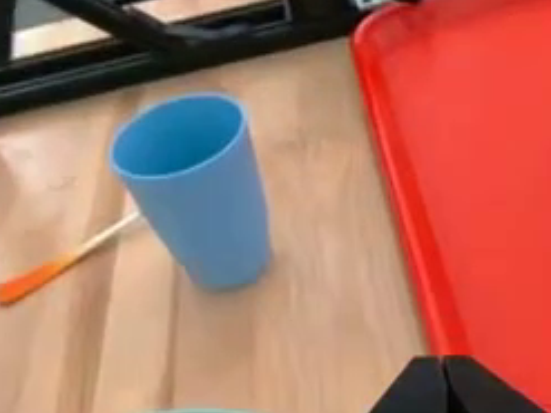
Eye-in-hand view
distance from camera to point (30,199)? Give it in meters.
0.582m.
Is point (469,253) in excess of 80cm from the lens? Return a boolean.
False
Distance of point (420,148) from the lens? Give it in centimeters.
50.1cm.
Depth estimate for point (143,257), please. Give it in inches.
19.4in.
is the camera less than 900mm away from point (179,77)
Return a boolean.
True
